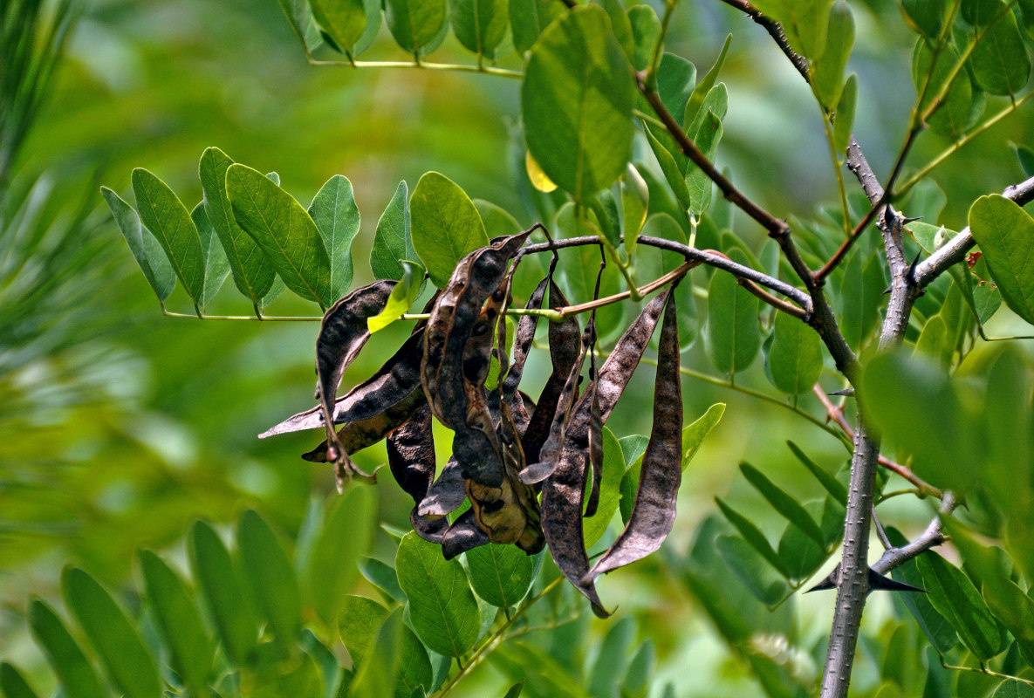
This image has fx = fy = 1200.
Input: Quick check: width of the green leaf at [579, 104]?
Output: 23 mm.
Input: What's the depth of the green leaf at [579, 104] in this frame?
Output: 242 mm.
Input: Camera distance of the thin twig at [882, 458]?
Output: 347 mm.
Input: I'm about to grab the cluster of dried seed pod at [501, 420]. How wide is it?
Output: 90 mm.
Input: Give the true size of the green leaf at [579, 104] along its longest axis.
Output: 39 mm.
